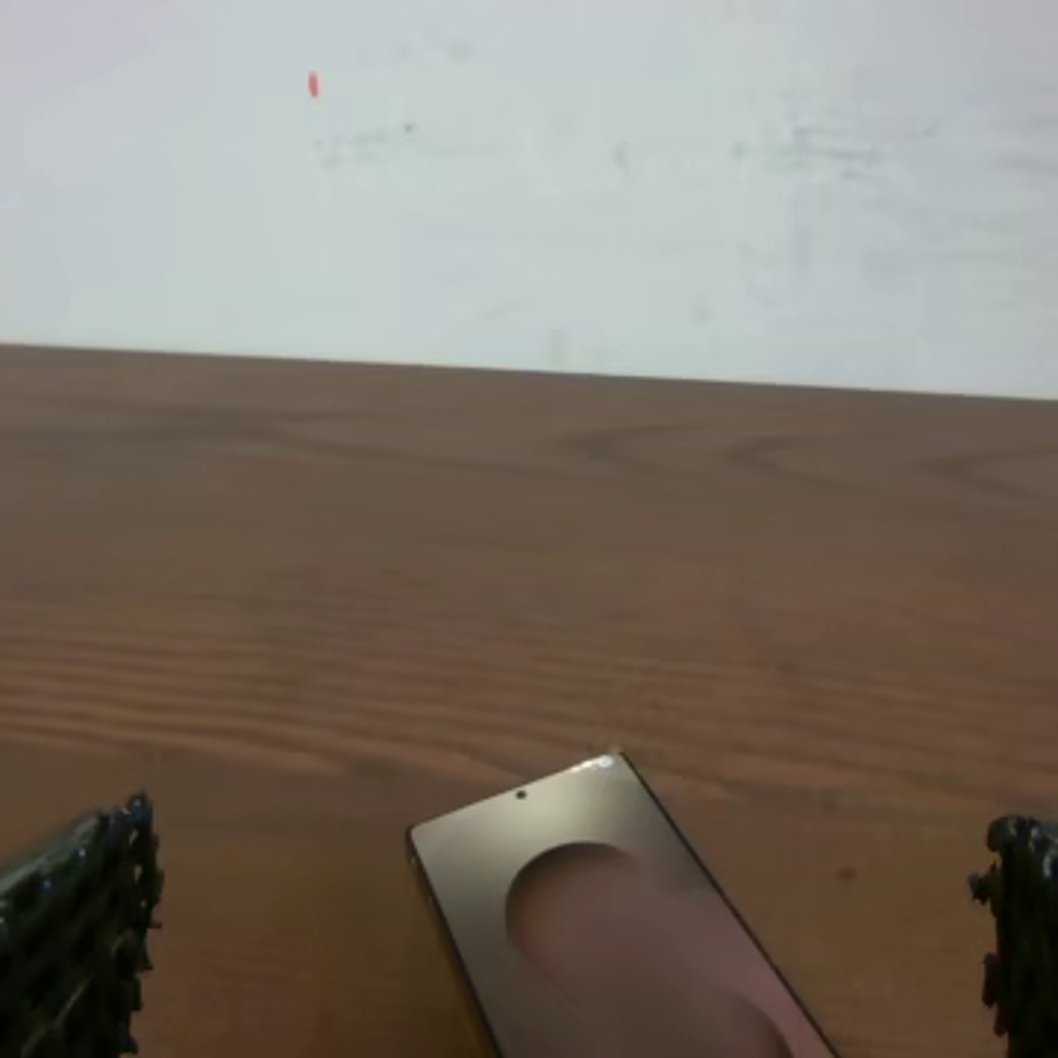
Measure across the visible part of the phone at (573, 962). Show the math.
Real span ≈ 7.5 cm
Edges: (473, 1004), (725, 899)
Span in the image = sqrt((725 - 473)^2 + (1004 - 899)^2) = 273 px
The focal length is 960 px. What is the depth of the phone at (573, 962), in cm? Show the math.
Distance from the camera = focal length * real span / span in the image = 960 * 7.5 / 273 = 26.4 cm
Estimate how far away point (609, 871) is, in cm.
27.9
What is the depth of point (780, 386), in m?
0.599
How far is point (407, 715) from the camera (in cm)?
34.4
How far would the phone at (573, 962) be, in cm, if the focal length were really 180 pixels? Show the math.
Distance from the camera = focal length * real span / span in the image = 180 * 7.5 / 273 = 4.9 cm
